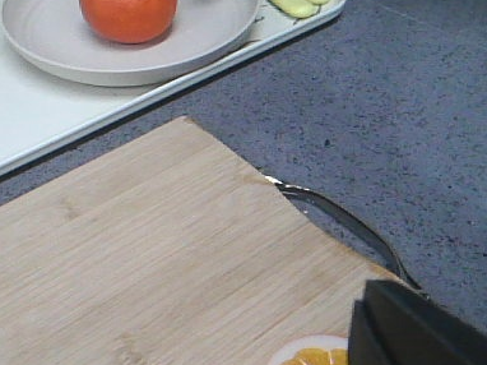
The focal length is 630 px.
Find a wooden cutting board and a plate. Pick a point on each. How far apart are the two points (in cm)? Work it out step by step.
Wooden cutting board: at (140, 285), depth ≈ 29.4 cm
Plate: at (47, 29), depth ≈ 50.0 cm
Gap across the image ≈ 18.7 cm
Depth gap = 50.0 - 29.4 = 20.6 cm
Straight-line distance = √(gap across the image² + depth gap²) = √(18.7² + 20.6²) = 27.8 cm
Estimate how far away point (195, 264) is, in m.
0.300
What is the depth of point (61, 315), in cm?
28.5
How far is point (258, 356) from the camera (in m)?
0.263
